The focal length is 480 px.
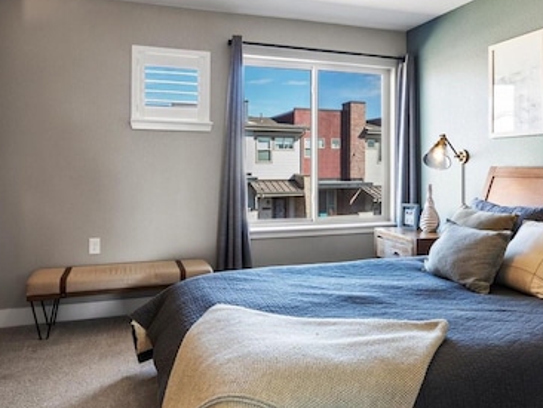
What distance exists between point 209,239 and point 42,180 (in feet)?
4.40

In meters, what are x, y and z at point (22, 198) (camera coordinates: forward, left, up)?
(3.73, 1.83, 0.06)

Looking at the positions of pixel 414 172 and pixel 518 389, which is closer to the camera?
pixel 518 389

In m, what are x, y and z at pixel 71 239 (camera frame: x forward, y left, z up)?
(3.82, 1.51, -0.26)

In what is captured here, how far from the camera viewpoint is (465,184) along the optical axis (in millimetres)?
3763

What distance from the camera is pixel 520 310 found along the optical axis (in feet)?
6.38

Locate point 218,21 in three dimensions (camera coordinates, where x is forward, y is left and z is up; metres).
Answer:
(3.96, 0.44, 1.54)

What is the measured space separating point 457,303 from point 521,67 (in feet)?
6.32

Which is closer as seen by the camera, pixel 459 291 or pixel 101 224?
pixel 459 291

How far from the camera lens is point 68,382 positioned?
2.85 metres

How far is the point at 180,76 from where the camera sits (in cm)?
392

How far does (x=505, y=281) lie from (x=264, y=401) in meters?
1.55

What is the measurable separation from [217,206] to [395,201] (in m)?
1.69

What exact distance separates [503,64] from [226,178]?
7.49 feet

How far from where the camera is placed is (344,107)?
4522mm

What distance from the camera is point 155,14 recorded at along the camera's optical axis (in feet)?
12.6

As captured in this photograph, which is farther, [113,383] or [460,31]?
[460,31]

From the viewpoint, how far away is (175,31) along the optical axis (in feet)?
12.7

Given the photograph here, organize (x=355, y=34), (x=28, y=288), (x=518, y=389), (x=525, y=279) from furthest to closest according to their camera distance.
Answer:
1. (x=355, y=34)
2. (x=28, y=288)
3. (x=525, y=279)
4. (x=518, y=389)

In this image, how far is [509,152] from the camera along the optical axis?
3.29 meters

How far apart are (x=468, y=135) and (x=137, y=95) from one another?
8.75 ft

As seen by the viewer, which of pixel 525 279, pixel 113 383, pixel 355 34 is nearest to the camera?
pixel 525 279

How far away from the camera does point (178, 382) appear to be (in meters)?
1.65
